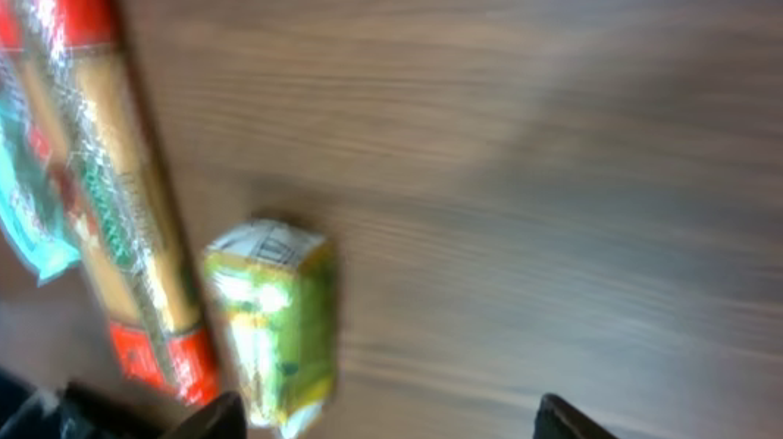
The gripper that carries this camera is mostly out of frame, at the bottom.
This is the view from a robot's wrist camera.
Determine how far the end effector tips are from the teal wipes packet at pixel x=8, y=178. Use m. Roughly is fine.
0.34 m
